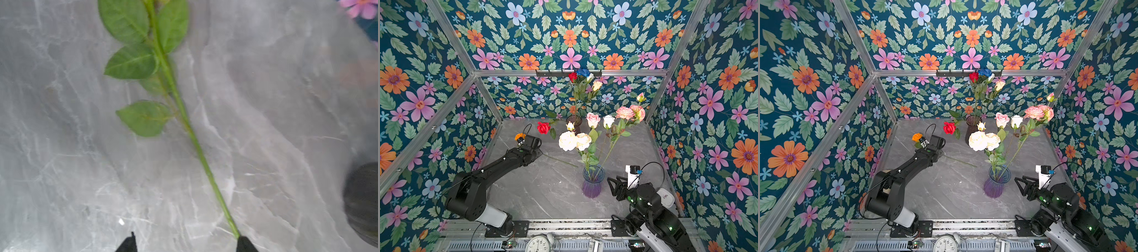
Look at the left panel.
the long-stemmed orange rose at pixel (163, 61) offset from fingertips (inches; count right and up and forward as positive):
(-1.1, 2.8, 5.5)
